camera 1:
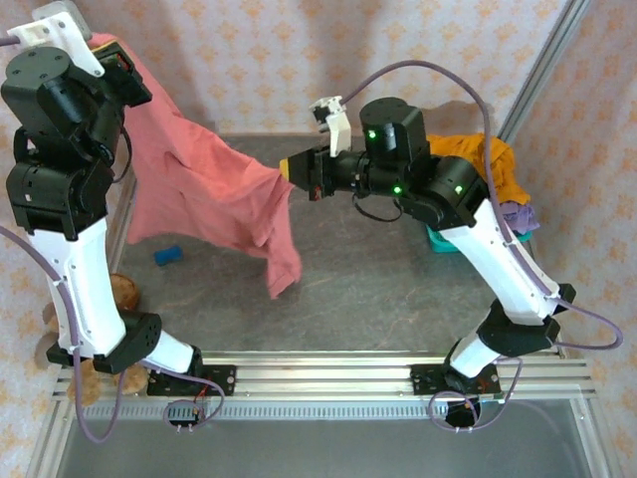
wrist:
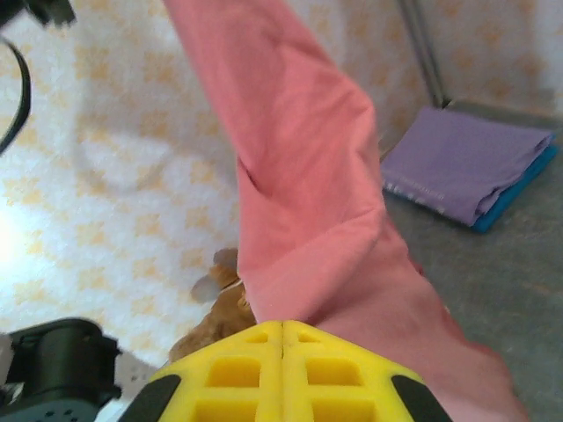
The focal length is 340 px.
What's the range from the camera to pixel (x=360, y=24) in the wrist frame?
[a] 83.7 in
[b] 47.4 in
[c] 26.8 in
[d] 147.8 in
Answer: [c] 26.8 in
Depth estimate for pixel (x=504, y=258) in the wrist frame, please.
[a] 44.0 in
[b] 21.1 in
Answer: [b] 21.1 in
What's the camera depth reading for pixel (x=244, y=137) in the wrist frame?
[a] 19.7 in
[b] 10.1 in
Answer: [b] 10.1 in
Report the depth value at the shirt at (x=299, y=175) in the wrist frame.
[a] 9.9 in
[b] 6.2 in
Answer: [a] 9.9 in
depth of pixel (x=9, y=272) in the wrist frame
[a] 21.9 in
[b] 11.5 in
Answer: [a] 21.9 in
